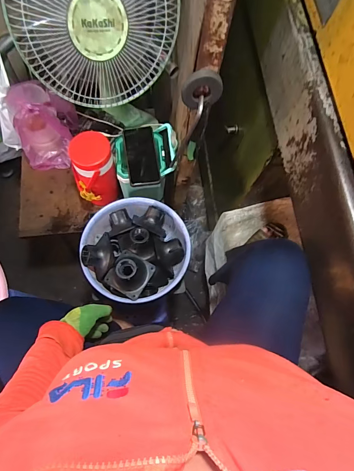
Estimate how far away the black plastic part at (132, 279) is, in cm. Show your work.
Endpoints: (133, 253), (112, 290)
Physical span: about 9.6 cm
Span in the image = sqrt((133 - 112)^2 + (290 - 253)^2) = 43 px
Focal length: about 300 px
Distance from the camera = focal length * physical span / span in the image = 300 * 9.6 / 43 = 67.0 cm
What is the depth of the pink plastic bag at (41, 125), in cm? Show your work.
Endpoints: (38, 82), (38, 169)
Physical span: about 25.3 cm
Span in the image = 169 - 82 = 87 px
Distance from the camera = focal length * physical span / span in the image = 300 * 25.3 / 87 = 87.2 cm
